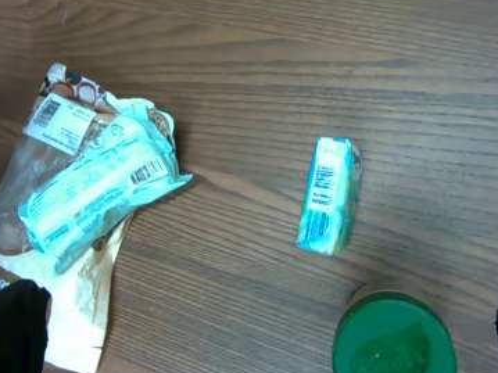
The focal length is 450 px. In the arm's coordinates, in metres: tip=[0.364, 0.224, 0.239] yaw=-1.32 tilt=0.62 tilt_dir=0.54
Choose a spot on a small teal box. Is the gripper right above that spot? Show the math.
Small teal box: pixel (336, 165)
Going straight down, the gripper lands at: (351, 243)
Error right in the image ≈ -0.006 m
Error up in the image ≈ 0.051 m
Image right, in the arm's axes = (cos(yaw), sin(yaw)) = (cos(-1.32), sin(-1.32)) = (0.248, -0.969)
Image up, in the arm's axes = (-sin(yaw), cos(yaw)) = (0.969, 0.248)
Move = error right × image right + error up × image up = -0.006 × (0.248, -0.969) + 0.051 × (0.969, 0.248) = (0.048, 0.018) m
Goal = tip + move = (0.364, 0.224) + (0.048, 0.018) = (0.412, 0.242) m
Length of the move = √(0.048² + 0.018²) = 0.051 m
Lined up (within 0.02 m)? 0.051 ≥ 0.02, so no
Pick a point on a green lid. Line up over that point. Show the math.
Green lid: pixel (391, 351)
Going straight down, the gripper lands at: (351, 243)
Error right in the image ≈ 0.025 m
Error up in the image ≈ -0.051 m
Image right, in the arm's axes = (cos(yaw), sin(yaw)) = (cos(-1.32), sin(-1.32)) = (0.248, -0.969)
Image up, in the arm's axes = (-sin(yaw), cos(yaw)) = (0.969, 0.248)
Move = error right × image right + error up × image up = 0.025 × (0.248, -0.969) + (-0.051) × (0.969, 0.248) = (-0.043, -0.037) m
Goal = tip + move = (0.364, 0.224) + (-0.043, -0.037) = (0.321, 0.187) m
Length of the move = √((-0.043)² + (-0.037)²) = 0.057 m
Lined up before moving (within 0.02 m)? 0.057 ≥ 0.02, so no
